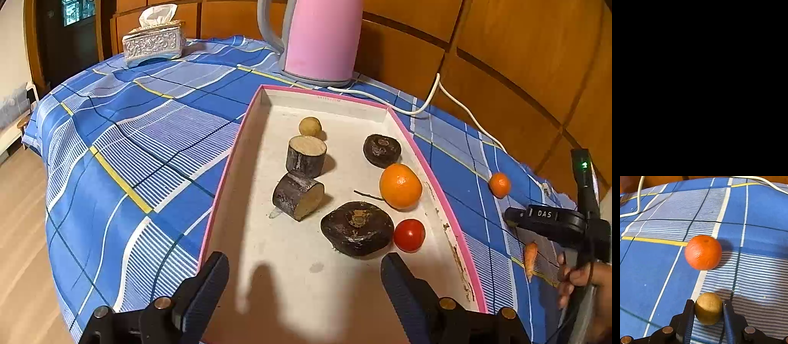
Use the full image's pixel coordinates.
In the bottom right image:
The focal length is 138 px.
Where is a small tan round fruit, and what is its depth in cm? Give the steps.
Location: (708, 308)
Endpoints: (708, 292), (708, 325)
Apparent size = 325 − 292 = 33 px
True size ≈ 2.9 cm
Depth = focal length × true size / apparent size = 138 × 2.9 / 33 = 12.1 cm
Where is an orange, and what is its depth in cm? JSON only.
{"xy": [703, 252], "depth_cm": 13.4}
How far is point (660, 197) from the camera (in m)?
0.277
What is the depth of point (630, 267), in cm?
17.7
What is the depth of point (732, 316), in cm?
9.4
